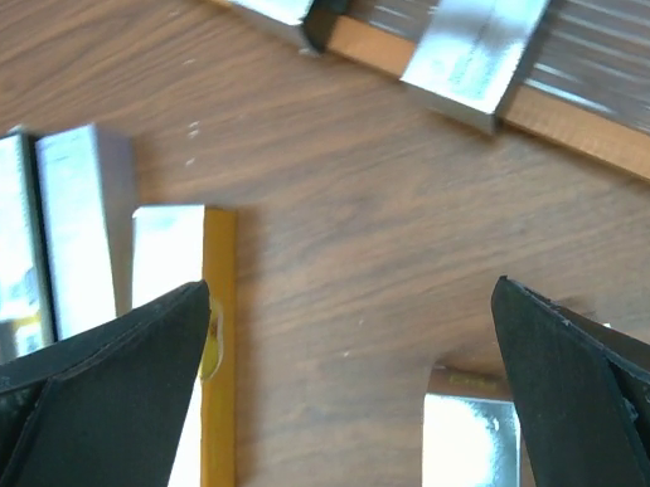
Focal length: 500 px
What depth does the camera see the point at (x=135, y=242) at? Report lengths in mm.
Measured from the camera, the point at (x=135, y=242) is 309 mm away.
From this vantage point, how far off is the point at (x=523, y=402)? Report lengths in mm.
The depth at the point at (x=523, y=402) is 121 mm.
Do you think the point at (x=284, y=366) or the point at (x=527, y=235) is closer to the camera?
Depth-wise, of the point at (x=284, y=366) and the point at (x=527, y=235), the nearer is the point at (x=527, y=235).
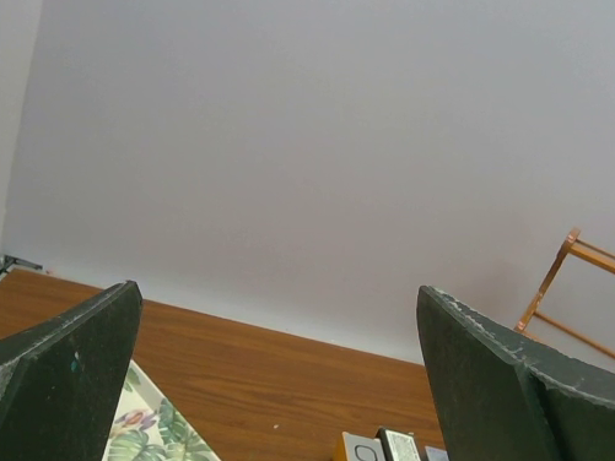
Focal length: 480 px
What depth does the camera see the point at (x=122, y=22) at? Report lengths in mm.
Measured from the camera, the point at (x=122, y=22) is 614 mm away.
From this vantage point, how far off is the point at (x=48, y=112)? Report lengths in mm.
The depth at the point at (x=48, y=112) is 647 mm.
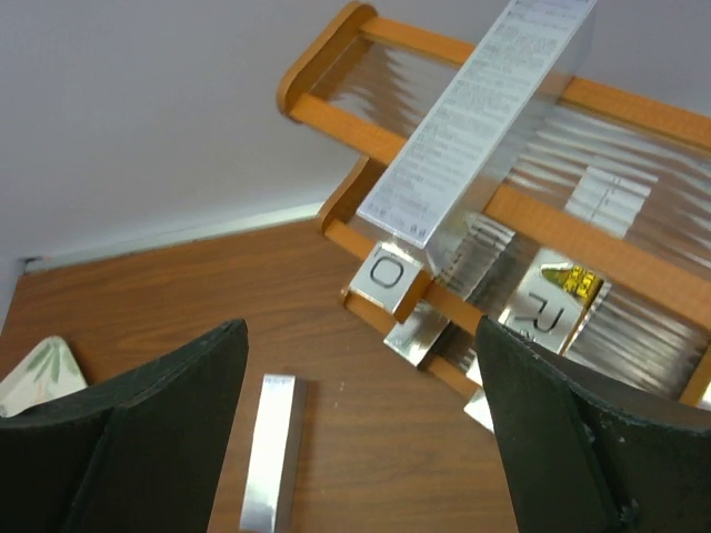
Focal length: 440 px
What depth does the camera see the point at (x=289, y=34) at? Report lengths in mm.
Measured from the camera, the point at (x=289, y=34) is 414 mm away.
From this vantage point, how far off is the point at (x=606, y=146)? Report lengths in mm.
The depth at the point at (x=606, y=146) is 254 mm.
